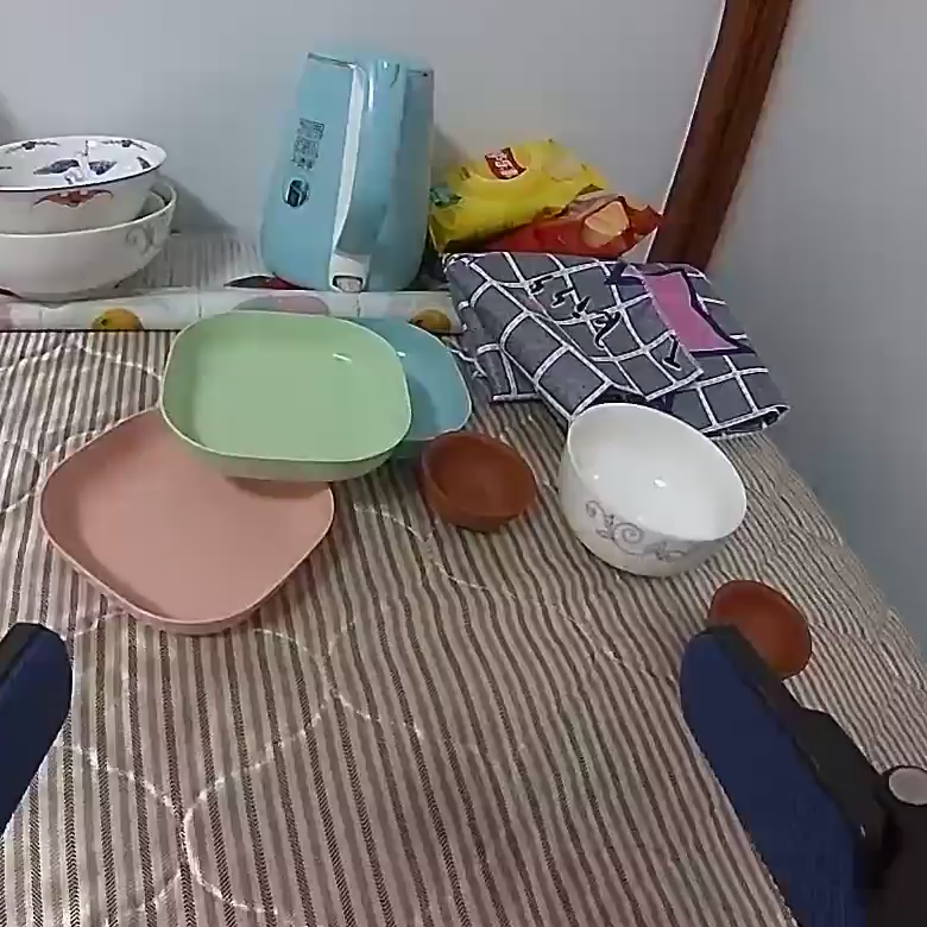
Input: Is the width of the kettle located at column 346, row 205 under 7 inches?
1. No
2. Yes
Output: 2.
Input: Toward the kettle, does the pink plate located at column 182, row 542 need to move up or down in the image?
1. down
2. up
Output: 2.
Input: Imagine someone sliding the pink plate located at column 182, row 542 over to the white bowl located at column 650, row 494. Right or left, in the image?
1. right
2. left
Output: 1.
